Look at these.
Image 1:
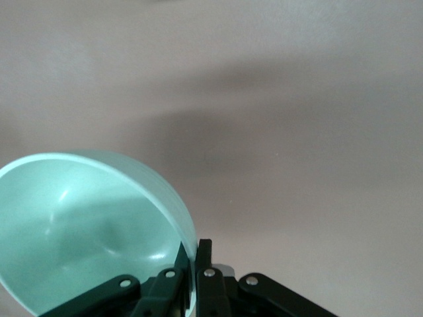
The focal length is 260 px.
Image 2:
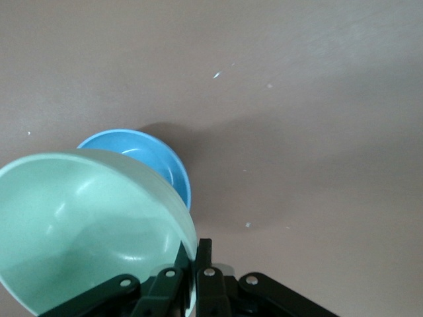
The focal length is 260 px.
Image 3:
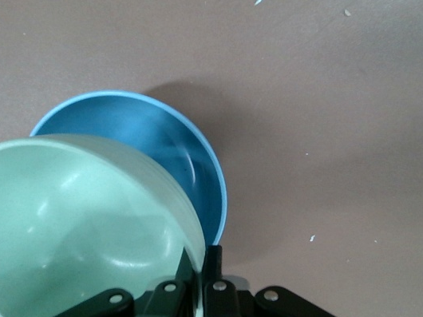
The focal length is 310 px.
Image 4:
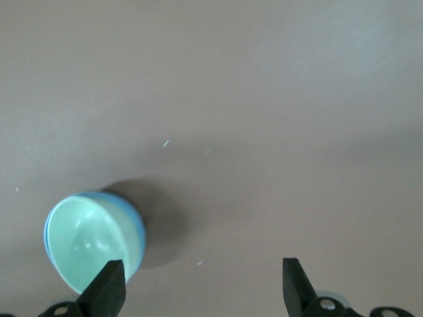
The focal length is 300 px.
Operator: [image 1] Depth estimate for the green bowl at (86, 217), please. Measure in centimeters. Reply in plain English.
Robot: 17.6 centimeters from the camera.
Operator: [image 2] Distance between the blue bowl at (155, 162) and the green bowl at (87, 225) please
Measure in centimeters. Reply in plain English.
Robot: Best guess: 11.9 centimeters.
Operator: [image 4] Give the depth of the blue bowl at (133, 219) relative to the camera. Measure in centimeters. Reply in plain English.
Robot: About 38.3 centimeters from the camera.
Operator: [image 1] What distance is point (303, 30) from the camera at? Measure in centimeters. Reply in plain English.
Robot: Somewhere near 27.4 centimeters.
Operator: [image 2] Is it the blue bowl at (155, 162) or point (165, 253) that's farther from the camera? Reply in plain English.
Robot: The blue bowl at (155, 162).
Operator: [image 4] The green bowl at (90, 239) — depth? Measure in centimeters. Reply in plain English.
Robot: Maybe 41.4 centimeters.
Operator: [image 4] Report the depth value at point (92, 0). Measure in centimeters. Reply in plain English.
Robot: Close to 39.1 centimeters.
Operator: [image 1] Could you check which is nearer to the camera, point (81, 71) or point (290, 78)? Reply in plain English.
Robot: Point (290, 78) is the nearer one.
